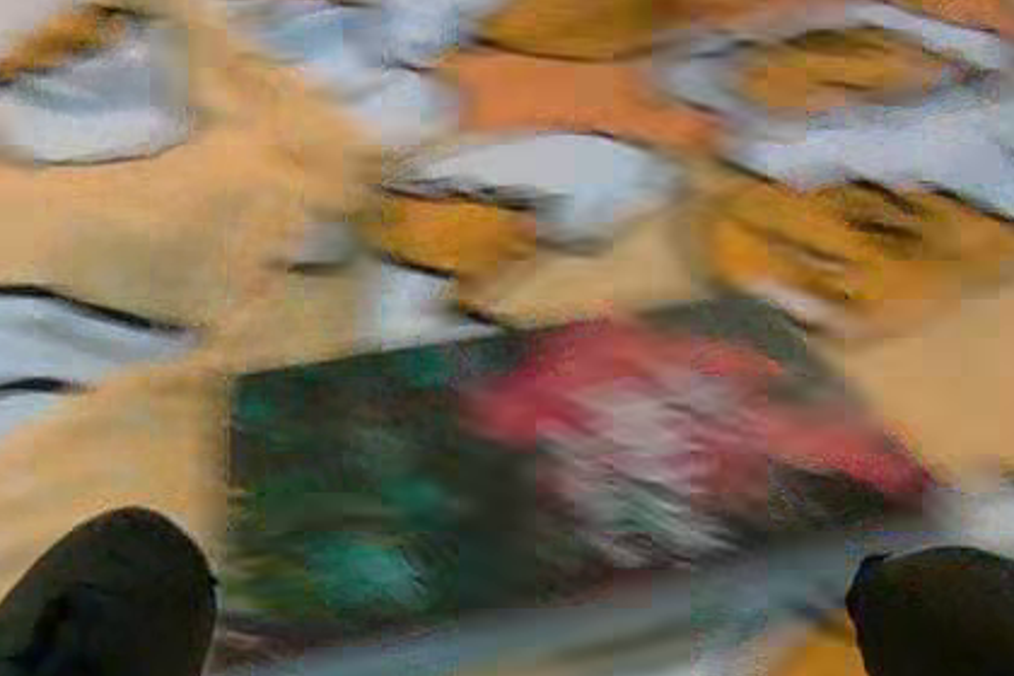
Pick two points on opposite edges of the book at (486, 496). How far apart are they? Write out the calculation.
True size ≈ 18.8 cm
Endpoints: (225, 553), (869, 413)
Apparent size = √((869 - 225)² + (553 - 413)²) = 659 px
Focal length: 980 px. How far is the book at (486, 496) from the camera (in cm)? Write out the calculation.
Depth = focal length · true size / apparent size = 980 · 18.8 / 659 = 28.0 cm
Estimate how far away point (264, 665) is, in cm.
23.9
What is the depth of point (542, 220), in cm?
40.2
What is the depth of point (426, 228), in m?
0.409
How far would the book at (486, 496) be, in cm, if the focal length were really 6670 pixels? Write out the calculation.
Depth = focal length · true size / apparent size = 6670 · 18.8 / 659 = 190.3 cm
